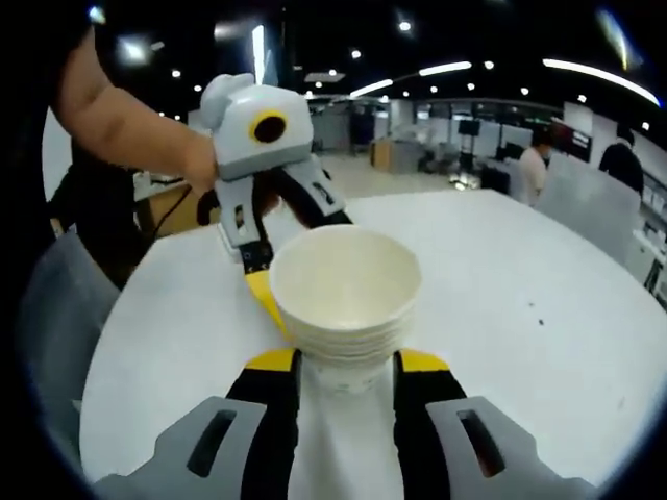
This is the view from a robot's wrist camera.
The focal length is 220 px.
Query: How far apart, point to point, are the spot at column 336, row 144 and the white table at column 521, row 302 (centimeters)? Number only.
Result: 625.2
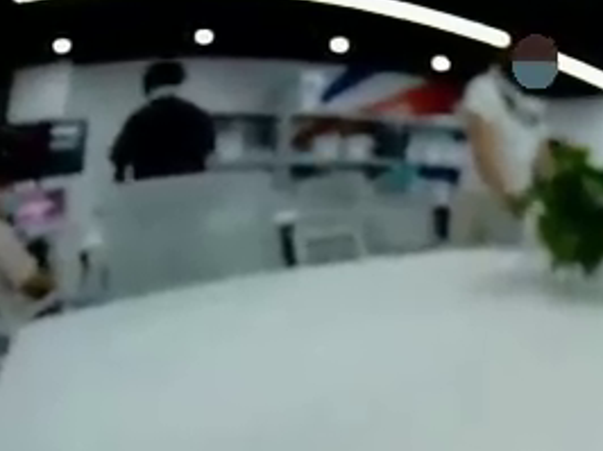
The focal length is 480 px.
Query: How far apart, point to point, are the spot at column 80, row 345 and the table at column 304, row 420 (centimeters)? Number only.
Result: 49.6
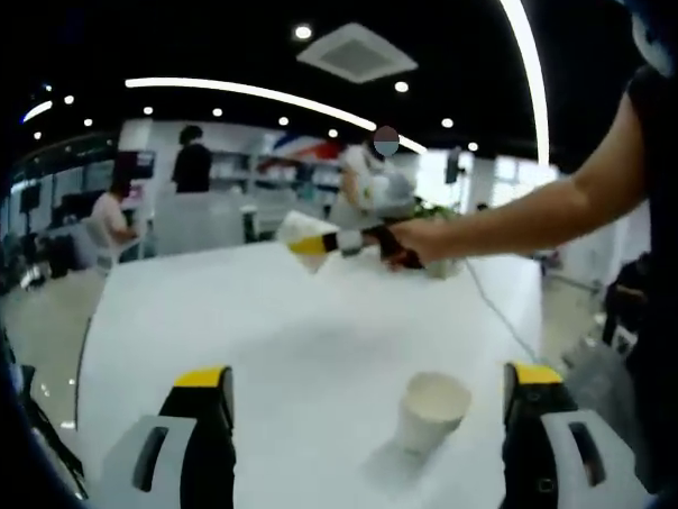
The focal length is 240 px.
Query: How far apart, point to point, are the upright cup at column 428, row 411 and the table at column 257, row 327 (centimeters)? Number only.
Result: 38.1
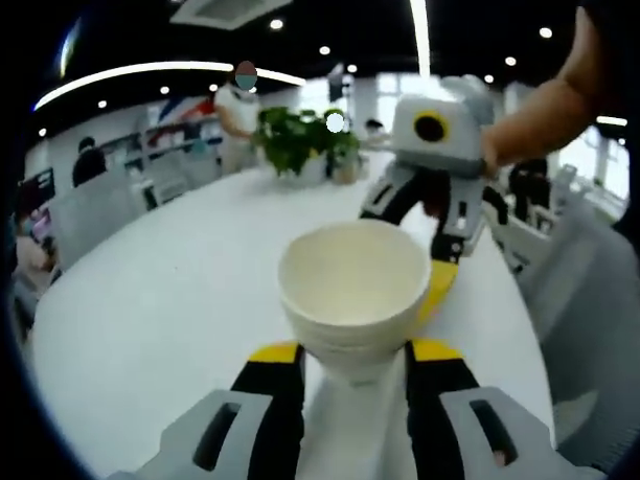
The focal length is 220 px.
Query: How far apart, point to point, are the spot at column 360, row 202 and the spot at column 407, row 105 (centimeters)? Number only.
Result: 45.5
